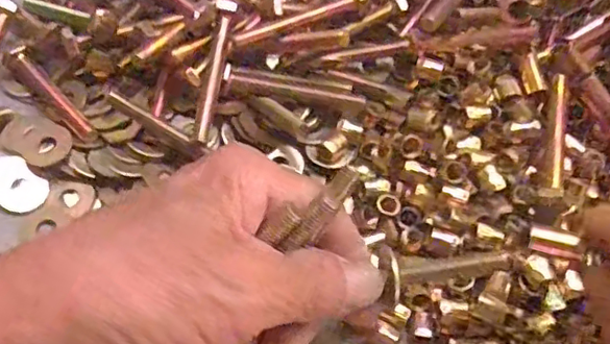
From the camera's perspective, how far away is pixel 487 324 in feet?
0.81

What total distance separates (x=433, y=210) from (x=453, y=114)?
46 mm

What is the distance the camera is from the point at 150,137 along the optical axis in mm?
264

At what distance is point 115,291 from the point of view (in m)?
0.15

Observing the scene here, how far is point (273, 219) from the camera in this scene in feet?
0.63

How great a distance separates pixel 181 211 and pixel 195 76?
10.4cm

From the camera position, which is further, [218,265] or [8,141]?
[8,141]

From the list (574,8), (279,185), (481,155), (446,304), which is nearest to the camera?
(279,185)

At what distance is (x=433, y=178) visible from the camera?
0.27 meters

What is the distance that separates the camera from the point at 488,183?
262 millimetres

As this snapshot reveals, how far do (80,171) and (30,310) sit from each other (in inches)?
4.16

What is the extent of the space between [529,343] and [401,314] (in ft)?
0.16

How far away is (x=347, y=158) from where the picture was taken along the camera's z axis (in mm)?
280

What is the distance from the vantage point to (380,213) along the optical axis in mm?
264

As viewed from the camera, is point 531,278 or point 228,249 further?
point 531,278

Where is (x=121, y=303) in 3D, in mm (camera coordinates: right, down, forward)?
(-47, 34, 155)

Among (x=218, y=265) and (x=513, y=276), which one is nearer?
(x=218, y=265)

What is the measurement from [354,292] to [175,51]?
0.430 feet

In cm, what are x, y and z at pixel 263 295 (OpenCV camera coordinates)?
(-1.2, 3.5, 17.4)

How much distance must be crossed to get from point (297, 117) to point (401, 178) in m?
0.05

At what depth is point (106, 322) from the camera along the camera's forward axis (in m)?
0.16

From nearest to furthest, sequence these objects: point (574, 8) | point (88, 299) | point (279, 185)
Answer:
1. point (88, 299)
2. point (279, 185)
3. point (574, 8)

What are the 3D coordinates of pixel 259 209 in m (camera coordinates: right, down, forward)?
(-0.014, 0.011, 0.191)
